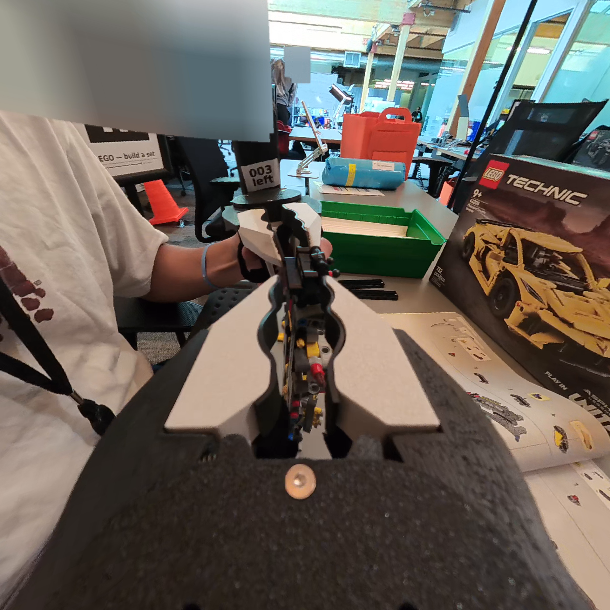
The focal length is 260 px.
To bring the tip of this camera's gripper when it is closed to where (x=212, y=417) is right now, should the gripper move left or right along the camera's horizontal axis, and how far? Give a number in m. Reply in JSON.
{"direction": "left", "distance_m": 0.023}

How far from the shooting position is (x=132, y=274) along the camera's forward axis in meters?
0.378

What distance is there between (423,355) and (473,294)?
0.495 meters

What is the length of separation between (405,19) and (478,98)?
2.113m

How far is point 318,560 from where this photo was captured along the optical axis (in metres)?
0.040

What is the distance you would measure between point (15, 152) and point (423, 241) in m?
0.594

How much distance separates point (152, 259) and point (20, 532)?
0.316 meters

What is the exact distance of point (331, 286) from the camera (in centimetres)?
12.0

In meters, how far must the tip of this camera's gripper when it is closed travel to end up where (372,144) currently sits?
1.403

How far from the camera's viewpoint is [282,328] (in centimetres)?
42.7

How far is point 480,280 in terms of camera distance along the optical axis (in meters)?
0.471

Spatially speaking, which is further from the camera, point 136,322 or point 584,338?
point 136,322

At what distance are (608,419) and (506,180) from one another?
362 millimetres

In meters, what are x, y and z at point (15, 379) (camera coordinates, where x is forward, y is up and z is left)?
(0.217, -0.063, 0.246)

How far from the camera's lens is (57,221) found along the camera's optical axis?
24.9 cm

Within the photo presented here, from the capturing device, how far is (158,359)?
126.3 centimetres

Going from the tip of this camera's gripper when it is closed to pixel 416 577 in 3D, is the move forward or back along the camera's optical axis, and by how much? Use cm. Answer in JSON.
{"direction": "back", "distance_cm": 11.3}

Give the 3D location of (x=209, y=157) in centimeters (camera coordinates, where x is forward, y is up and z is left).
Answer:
(136.6, 78.6, 50.8)

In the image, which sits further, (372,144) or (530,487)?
(372,144)

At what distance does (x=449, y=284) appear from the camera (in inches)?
21.38

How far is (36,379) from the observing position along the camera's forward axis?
216 mm

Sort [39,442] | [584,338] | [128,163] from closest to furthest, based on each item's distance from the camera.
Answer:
[39,442], [584,338], [128,163]

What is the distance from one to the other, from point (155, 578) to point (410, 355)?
0.076 metres

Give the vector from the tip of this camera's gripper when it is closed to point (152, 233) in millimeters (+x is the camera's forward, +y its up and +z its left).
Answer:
(246, 95, 236)

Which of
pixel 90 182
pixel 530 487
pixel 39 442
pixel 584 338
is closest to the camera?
pixel 39 442

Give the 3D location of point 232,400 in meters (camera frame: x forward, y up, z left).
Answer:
(0.069, -0.026, 0.020)

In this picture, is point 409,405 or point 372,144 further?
point 372,144
